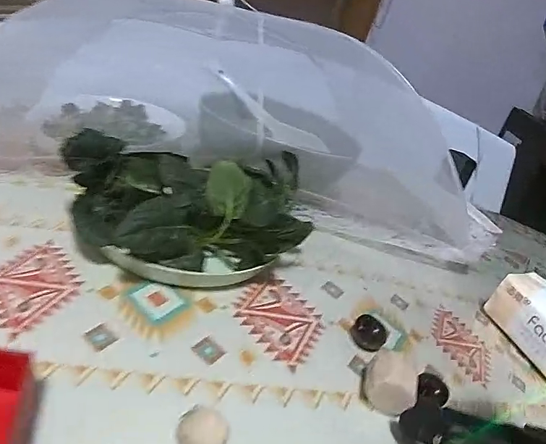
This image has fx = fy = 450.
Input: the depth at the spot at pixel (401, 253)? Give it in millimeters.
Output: 492 mm
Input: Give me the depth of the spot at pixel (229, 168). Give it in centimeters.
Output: 35.3 cm
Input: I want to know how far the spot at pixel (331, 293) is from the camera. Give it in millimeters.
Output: 375 mm
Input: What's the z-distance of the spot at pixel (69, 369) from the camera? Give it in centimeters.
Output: 22.7 cm
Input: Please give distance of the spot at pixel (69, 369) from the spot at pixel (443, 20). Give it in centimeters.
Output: 154.7 cm
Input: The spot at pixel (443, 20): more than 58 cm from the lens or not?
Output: yes
